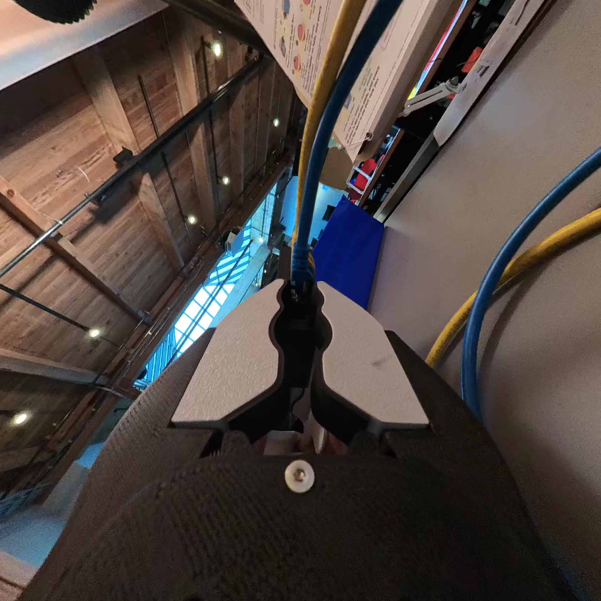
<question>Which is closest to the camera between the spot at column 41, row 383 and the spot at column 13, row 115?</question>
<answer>the spot at column 13, row 115</answer>
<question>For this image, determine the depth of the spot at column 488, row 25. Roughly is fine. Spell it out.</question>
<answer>four feet</answer>
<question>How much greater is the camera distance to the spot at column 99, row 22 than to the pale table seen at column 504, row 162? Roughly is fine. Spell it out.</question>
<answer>four feet</answer>
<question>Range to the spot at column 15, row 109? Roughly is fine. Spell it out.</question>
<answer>seven feet</answer>
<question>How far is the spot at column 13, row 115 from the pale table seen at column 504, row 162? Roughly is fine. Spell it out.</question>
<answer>eleven feet</answer>
